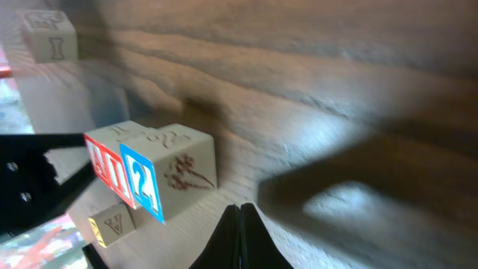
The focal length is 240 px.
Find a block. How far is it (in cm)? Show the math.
Position in the image: (112, 223)
Opposite edges: (105, 210), (119, 239)
Size in the image = √((119 − 105)² + (239 − 210)²) = 32 px
Real size ≈ 3.1 cm
Distance from the camera = focal length × real size / size in the image = 240 × 3.1 / 32 = 23.2 cm
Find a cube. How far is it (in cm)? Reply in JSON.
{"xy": [48, 30], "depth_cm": 18.1}
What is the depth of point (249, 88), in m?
0.08
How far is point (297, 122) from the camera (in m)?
0.07
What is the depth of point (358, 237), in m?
0.07
